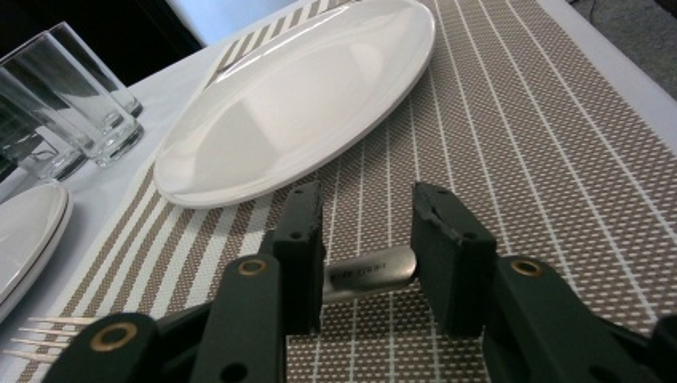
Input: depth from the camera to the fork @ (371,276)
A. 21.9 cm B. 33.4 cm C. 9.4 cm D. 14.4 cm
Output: C.
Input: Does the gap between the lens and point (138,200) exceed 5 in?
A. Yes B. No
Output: A.
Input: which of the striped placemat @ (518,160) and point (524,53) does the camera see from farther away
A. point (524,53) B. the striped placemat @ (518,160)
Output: A.
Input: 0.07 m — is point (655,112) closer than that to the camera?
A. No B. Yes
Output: A.
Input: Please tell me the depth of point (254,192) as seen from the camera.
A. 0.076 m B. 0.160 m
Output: B.
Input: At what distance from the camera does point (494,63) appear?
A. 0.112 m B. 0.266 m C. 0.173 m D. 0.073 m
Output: C.
